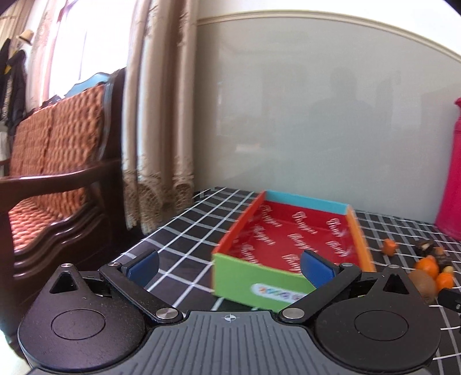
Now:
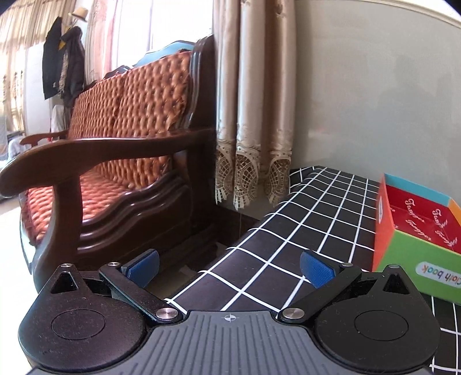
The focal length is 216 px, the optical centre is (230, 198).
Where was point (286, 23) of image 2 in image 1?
[186, 50]
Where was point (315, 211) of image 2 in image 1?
[185, 234]
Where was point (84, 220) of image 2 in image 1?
[16, 250]
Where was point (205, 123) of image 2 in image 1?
[116, 154]
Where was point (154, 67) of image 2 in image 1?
[77, 100]
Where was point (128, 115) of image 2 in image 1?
[56, 147]
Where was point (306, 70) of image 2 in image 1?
[206, 95]
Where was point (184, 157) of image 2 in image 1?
[98, 188]
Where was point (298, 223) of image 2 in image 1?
[162, 246]
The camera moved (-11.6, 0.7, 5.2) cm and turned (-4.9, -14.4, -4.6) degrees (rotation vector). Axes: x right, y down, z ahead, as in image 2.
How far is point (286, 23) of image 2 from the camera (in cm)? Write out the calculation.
Same point in image 1: (186, 50)
Lens distortion: too large to triangulate
Depth by eye ≈ 41.4 cm
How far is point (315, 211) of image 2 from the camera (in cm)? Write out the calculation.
Same point in image 1: (185, 234)
Lens distortion: too large to triangulate
Depth by eye ≈ 30.5 cm
